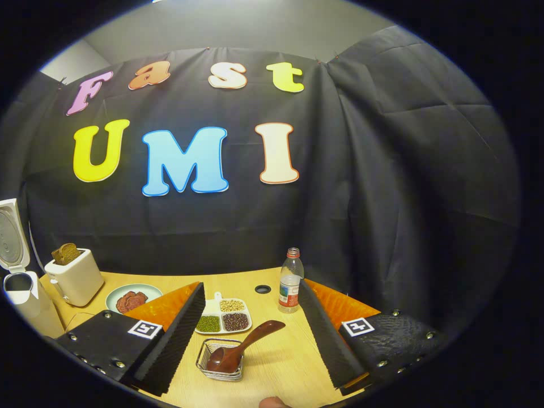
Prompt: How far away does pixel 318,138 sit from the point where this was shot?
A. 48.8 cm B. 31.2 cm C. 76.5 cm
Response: C

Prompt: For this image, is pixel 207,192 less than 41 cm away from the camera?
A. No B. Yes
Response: A

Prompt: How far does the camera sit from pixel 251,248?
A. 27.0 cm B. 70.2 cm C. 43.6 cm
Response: B

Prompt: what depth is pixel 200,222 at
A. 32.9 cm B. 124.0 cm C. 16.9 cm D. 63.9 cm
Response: D

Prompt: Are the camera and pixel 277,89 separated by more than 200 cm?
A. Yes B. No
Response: B

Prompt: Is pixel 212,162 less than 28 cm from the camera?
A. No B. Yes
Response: A

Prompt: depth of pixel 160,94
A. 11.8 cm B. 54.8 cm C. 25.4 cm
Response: B

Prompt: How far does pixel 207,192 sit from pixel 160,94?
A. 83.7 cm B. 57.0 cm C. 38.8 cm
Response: B

